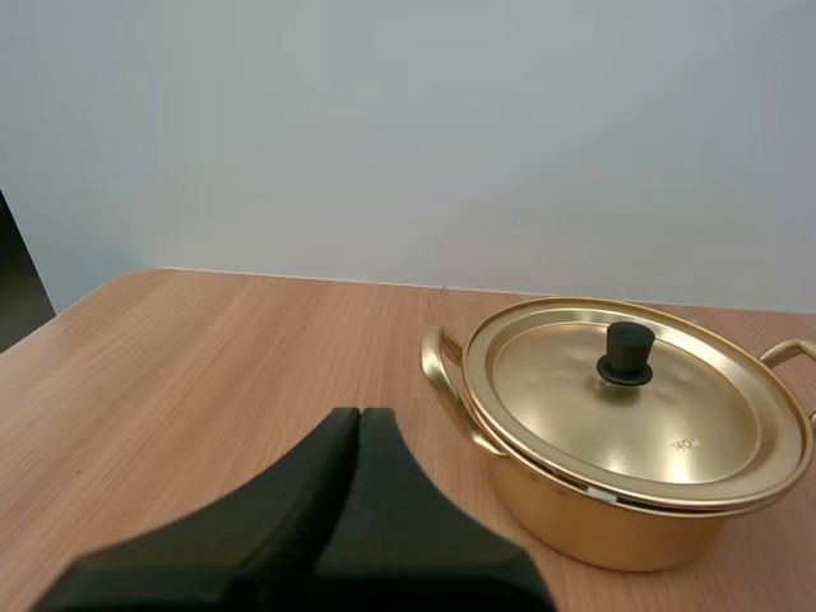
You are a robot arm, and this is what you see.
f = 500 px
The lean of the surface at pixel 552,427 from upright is 82°.
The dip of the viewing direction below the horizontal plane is 29°.
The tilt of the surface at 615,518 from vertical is 21°.
